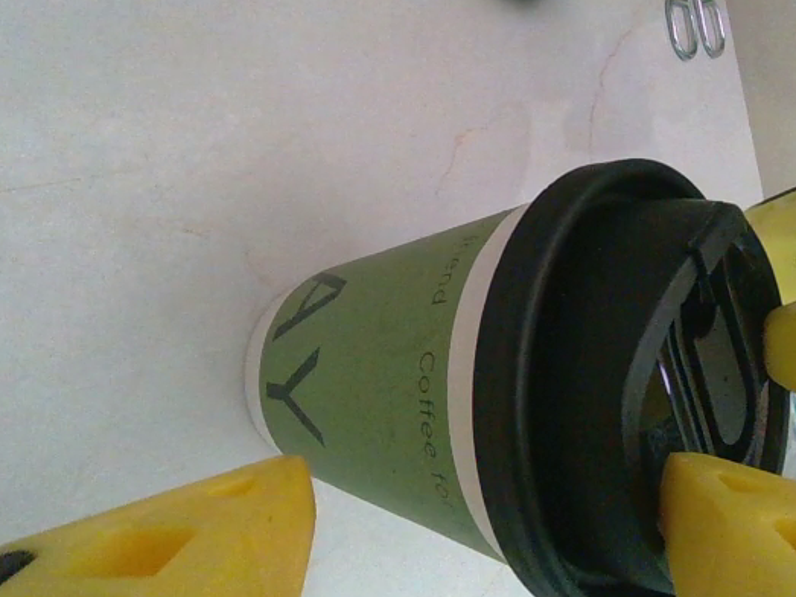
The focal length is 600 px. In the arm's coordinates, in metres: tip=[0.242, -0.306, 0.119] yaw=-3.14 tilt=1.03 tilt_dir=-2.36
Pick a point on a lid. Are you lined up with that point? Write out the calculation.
Lid: at (597, 386)
Going straight down, the gripper lands at: (485, 485)
Offset right in the image ~ 0.004 m
Offset up in the image ~ 0.015 m
Image right, in the arm's axes = (cos(yaw), sin(yaw)) = (cos(-3.14), sin(-3.14)) = (-1.000, -0.002)
Image up, in the arm's axes = (-sin(yaw), cos(yaw)) = (0.002, -1.000)
Move = offset right * image right + offset up * image up = 0.004 * (-1.000, -0.002) + 0.015 * (0.002, -1.000) = (-0.004, -0.015) m
Target = tip + move = (0.242, -0.306) + (-0.004, -0.015) = (0.238, -0.321) m
Length of the move = sqrt((-0.004)**2 + (-0.015)**2) = 0.016 m
Lined up (within 0.02 m)? 0.016 < 0.02, so yes
